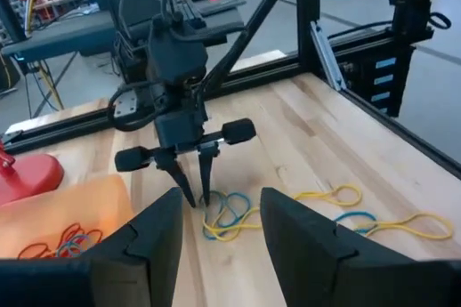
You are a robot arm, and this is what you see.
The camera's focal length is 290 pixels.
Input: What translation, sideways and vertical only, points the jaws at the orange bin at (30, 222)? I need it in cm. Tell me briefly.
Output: 24.5 centimeters left and 17.8 centimeters down to line up with the orange bin at (30, 222).
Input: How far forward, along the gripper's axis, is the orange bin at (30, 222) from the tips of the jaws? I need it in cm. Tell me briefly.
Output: Something like 24.7 centimeters.
